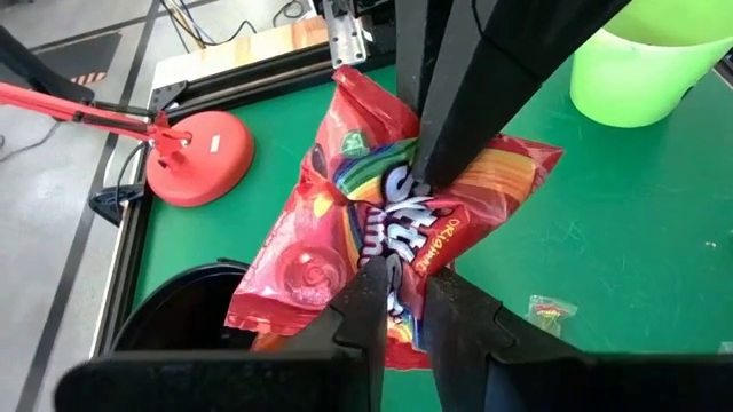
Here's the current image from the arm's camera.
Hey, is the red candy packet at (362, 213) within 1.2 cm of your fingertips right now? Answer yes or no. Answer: No
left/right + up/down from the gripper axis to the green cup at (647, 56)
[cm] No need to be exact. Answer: 23 cm right, 7 cm up
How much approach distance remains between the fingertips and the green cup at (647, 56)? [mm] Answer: 253 mm
